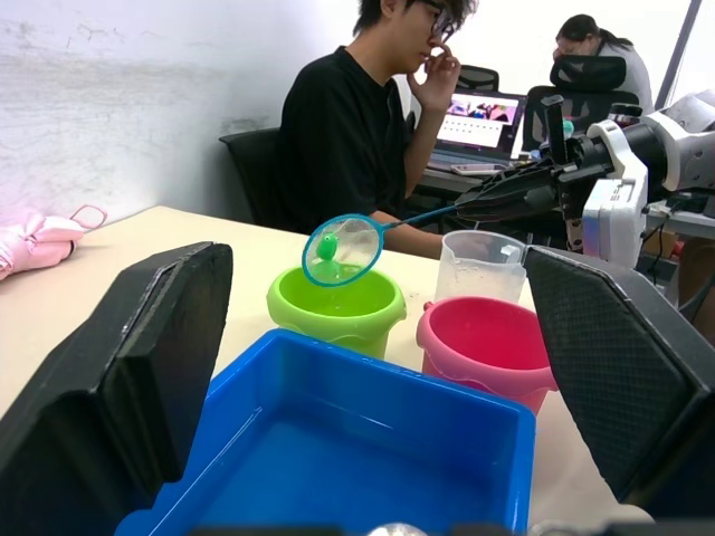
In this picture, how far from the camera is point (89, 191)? 673 millimeters from the camera.
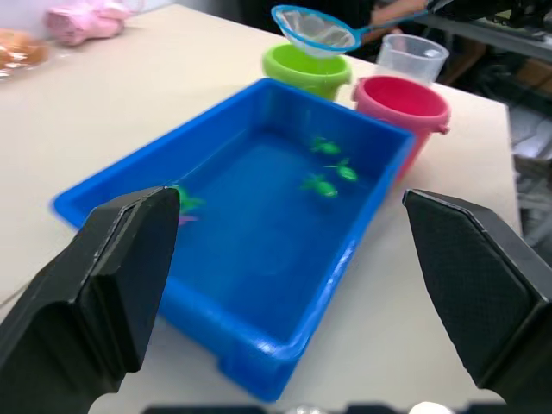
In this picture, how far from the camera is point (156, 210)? 78 millimeters from the camera.
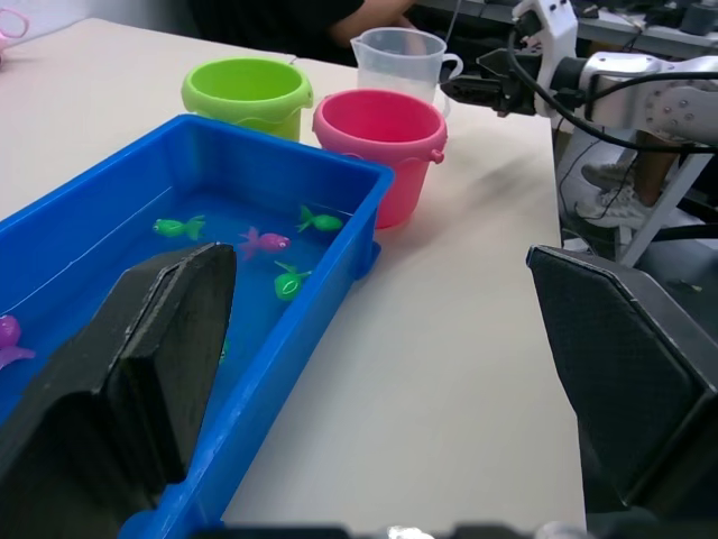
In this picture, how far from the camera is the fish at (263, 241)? 340 millimeters from the camera.
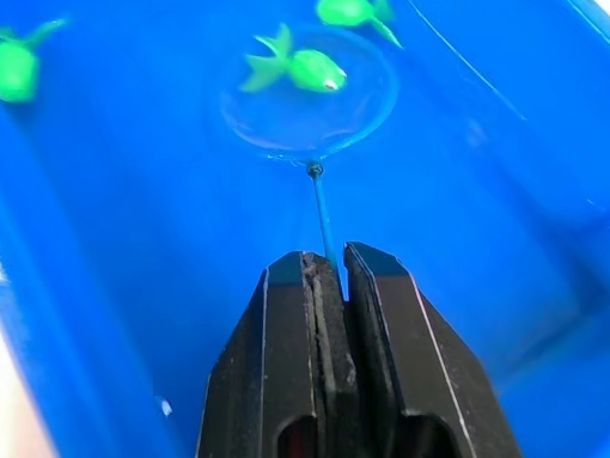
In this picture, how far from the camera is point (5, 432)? 144 millimeters from the camera.
